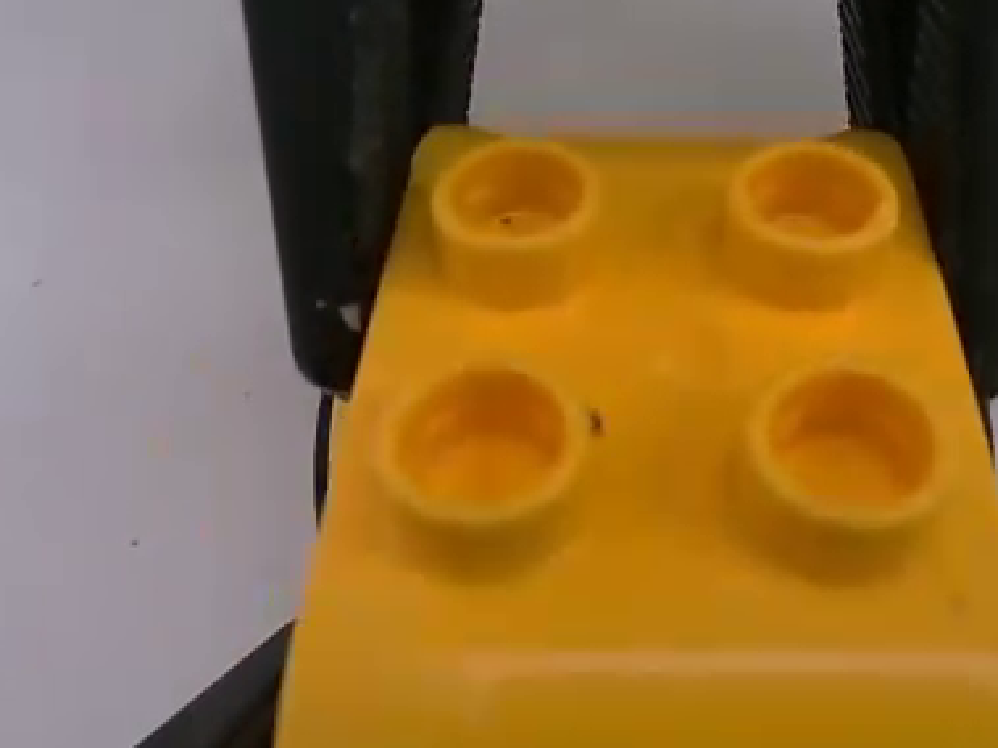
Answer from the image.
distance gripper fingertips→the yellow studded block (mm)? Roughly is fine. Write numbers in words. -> Fifty-three millimetres.
